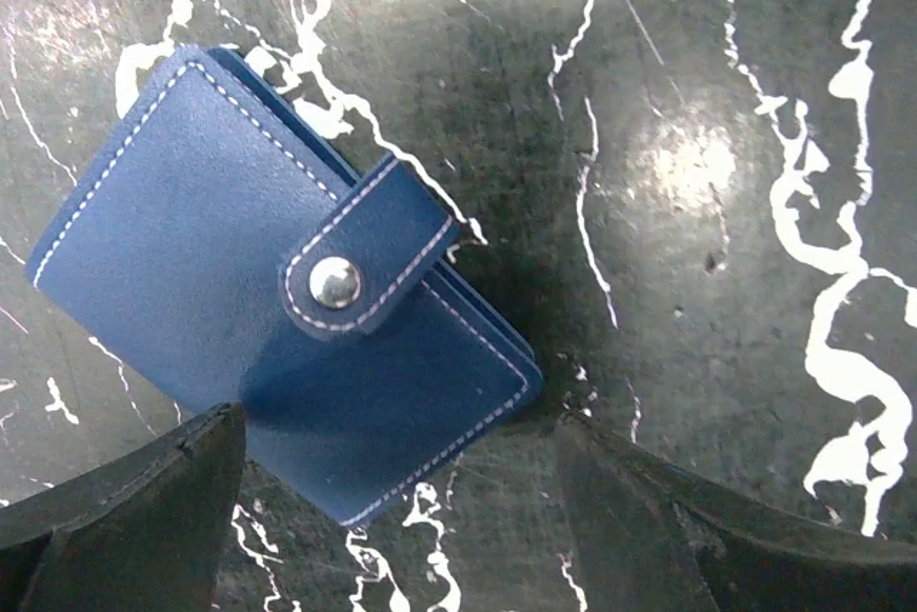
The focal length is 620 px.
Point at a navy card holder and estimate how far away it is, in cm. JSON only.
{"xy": [240, 272], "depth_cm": 13.4}
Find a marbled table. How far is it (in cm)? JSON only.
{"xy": [726, 286], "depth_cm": 14.5}
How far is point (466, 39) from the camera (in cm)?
12.6
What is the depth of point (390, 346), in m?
0.139
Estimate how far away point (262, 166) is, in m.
0.125
